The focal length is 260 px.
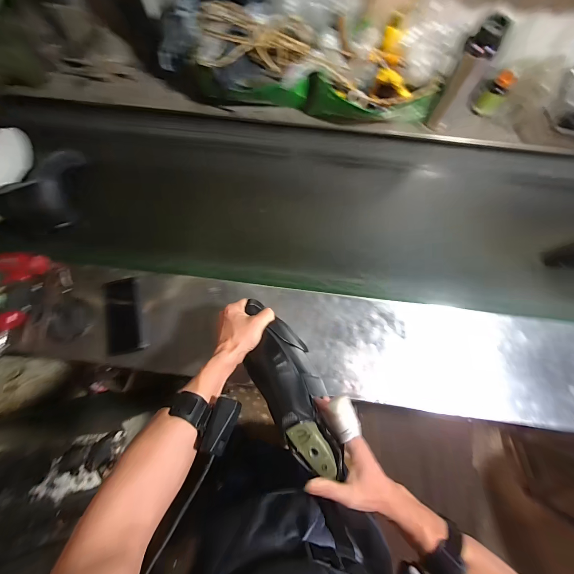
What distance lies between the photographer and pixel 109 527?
261 mm

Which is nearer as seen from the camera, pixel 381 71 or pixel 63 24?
pixel 381 71

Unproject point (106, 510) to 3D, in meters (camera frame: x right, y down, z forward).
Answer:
(-0.182, 0.226, 0.267)

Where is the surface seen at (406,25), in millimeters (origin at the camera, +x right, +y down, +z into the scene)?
(288, -633, 640)

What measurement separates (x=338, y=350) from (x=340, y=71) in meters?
0.680

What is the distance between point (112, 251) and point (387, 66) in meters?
0.811

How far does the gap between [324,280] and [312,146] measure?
51.6 centimetres

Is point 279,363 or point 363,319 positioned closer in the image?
point 279,363

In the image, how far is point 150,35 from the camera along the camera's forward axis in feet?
2.359

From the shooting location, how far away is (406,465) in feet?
3.878

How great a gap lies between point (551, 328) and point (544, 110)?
0.564 meters

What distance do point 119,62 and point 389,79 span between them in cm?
73.3

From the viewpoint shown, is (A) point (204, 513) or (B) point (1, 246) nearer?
(A) point (204, 513)

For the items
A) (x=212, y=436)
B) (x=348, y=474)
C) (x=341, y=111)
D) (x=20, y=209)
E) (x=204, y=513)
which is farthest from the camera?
(x=341, y=111)

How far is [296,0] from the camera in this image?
59.8cm

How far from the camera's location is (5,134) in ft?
2.384

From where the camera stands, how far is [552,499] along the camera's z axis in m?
1.027

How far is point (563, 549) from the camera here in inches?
40.17

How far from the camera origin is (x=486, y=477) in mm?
1211

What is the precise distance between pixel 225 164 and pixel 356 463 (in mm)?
766

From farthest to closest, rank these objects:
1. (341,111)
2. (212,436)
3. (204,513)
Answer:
(341,111) > (204,513) > (212,436)

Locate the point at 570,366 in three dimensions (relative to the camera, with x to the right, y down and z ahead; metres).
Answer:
(0.631, 0.176, 0.590)

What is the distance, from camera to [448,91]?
668 millimetres
